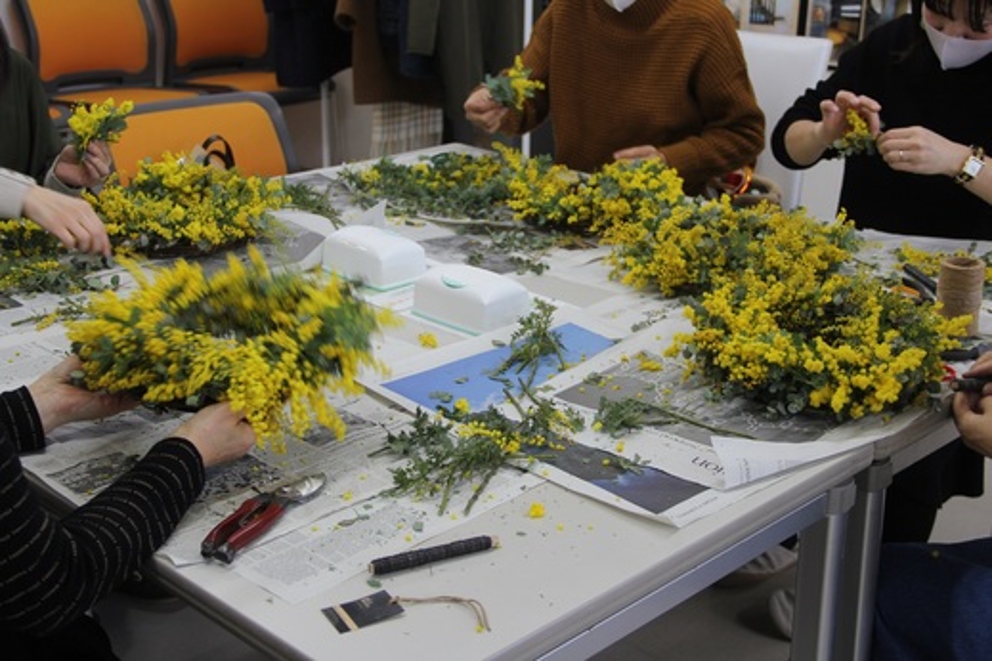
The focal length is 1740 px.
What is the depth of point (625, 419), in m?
2.379
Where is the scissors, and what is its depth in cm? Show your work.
Pixel: (257, 516)
Opposite edges: (201, 554), (323, 474)
Size in the image = sqrt((323 - 201)^2 + (554 - 474)^2) = 146 px
Real size: about 18.0 cm
Depth = focal length * real size / size in the image = 1740 * 18.0 / 146 = 214.5 cm
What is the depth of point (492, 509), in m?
2.196
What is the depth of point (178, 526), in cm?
215.5
